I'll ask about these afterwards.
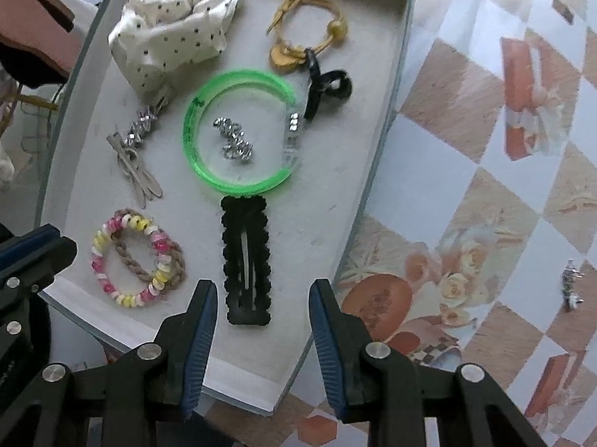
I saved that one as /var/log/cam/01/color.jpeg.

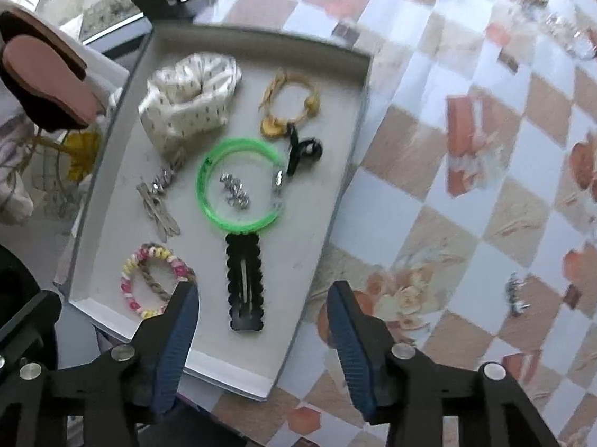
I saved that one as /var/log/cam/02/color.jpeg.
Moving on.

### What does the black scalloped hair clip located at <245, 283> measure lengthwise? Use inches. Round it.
It's about 3 inches long.

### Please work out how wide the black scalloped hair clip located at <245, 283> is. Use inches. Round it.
Roughly 1 inch.

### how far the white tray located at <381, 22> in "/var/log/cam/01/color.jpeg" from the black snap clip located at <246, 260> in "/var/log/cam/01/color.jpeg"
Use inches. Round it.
I'd say 7 inches.

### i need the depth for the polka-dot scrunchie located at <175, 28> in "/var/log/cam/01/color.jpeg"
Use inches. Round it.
Roughly 6 inches.

